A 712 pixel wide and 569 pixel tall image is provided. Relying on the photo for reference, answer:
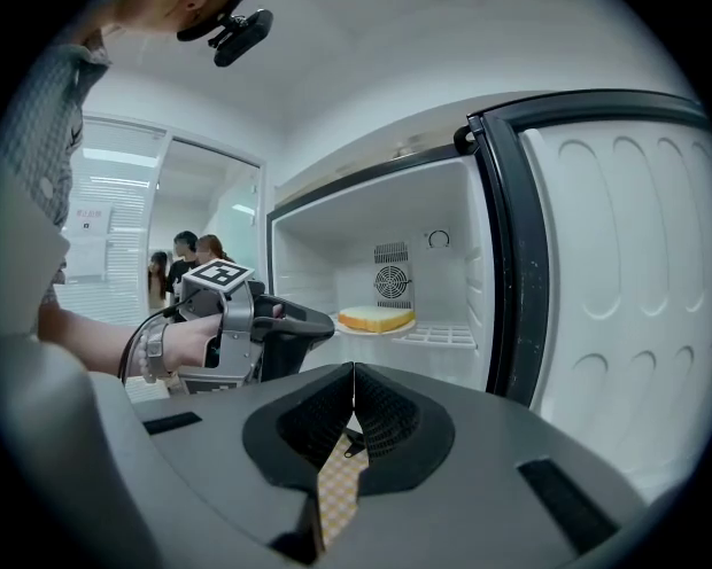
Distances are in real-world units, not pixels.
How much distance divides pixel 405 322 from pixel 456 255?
0.192m

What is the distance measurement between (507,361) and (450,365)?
0.286 meters

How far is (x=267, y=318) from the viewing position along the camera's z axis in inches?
6.92

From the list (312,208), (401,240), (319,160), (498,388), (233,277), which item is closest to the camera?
(498,388)

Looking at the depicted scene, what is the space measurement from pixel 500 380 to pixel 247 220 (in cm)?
185.1

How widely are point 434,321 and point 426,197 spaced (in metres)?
0.267

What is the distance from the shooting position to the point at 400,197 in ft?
0.830

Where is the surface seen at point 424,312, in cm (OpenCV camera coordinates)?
(16.0, 6.6, 38.9)

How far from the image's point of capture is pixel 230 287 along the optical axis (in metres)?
0.158

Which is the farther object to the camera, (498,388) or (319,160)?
(319,160)

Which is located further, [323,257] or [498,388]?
[323,257]

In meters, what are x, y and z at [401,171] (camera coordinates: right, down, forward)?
(0.059, -0.147, 0.199)

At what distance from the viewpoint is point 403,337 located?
0.262 metres

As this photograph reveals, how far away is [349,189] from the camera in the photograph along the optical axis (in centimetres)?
23.9

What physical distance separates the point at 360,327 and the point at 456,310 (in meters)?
0.222

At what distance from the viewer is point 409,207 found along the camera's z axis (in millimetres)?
280

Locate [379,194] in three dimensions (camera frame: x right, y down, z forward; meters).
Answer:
(0.036, -0.137, 0.244)

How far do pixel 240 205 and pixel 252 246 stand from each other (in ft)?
1.285

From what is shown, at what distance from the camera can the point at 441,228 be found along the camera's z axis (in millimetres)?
357

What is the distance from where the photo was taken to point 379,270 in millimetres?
444

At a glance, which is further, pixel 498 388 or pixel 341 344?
pixel 341 344

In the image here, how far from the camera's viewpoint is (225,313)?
13.8 cm

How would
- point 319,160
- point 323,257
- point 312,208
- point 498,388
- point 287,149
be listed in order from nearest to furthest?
1. point 498,388
2. point 312,208
3. point 323,257
4. point 319,160
5. point 287,149
